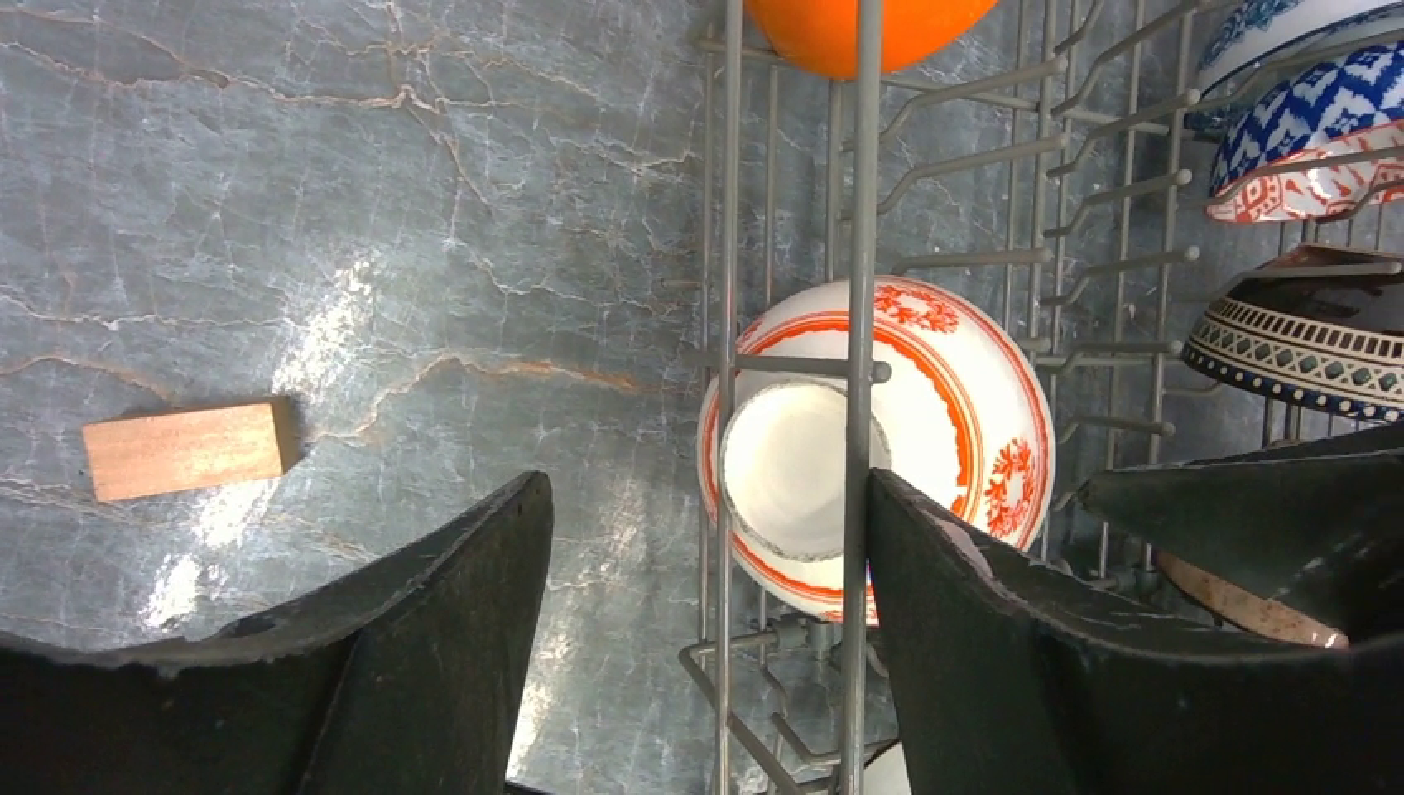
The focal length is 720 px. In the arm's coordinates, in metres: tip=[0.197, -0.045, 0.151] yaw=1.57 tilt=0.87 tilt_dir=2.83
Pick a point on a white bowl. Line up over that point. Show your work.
White bowl: pixel (962, 423)
Spot straight below the gripper: (580, 423)
Offset right in the picture ≈ 0.075 m
Offset up in the picture ≈ 0.010 m
Picture right, in the arm's axes = (cos(yaw), sin(yaw)) = (cos(1.57), sin(1.57)) = (0.001, 1.000)
Picture up, in the arm's axes = (-sin(yaw), cos(yaw)) = (-1.000, 0.001)
Move = offset right × picture right + offset up × picture up = 0.075 × (0.001, 1.000) + 0.010 × (-1.000, 0.001) = (-0.010, 0.075) m
New position = tip + move = (0.197, -0.045) + (-0.010, 0.075) = (0.187, 0.030) m
Length of the move = √((-0.010)² + 0.075²) = 0.076 m
Lined up already (within 0.02 m)? 0.076 ≥ 0.02, so no
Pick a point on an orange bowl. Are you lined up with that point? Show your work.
Orange bowl: pixel (914, 40)
Spot straight below the gripper: (580, 423)
Offset right in the picture ≈ 0.082 m
Offset up in the picture ≈ 0.120 m
Picture right, in the arm's axes = (cos(yaw), sin(yaw)) = (cos(1.57), sin(1.57)) = (0.001, 1.000)
Picture up, in the arm's axes = (-sin(yaw), cos(yaw)) = (-1.000, 0.001)
Move = offset right × picture right + offset up × picture up = 0.082 × (0.001, 1.000) + 0.120 × (-1.000, 0.001) = (-0.120, 0.082) m
New position = tip + move = (0.197, -0.045) + (-0.120, 0.082) = (0.077, 0.037) m
Length of the move = √((-0.120)² + 0.082²) = 0.145 m
Lined up (within 0.02 m)? 0.145 ≥ 0.02, so no
